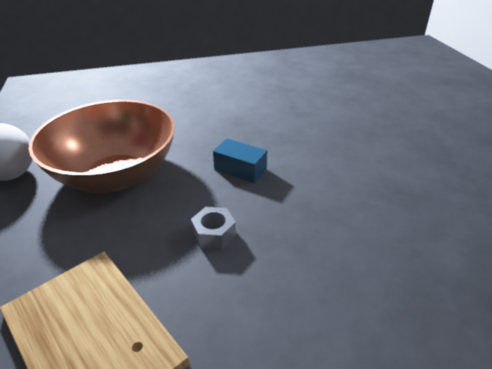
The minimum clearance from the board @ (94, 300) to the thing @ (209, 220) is 75 mm.
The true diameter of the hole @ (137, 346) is 8 mm.
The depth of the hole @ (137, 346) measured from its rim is 5 mm.
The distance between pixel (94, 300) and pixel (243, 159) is 217 mm.
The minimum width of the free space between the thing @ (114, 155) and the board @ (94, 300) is 73 mm.
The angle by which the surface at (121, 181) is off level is 62°.
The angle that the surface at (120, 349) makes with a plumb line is 90°.
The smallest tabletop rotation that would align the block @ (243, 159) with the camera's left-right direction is 29°.
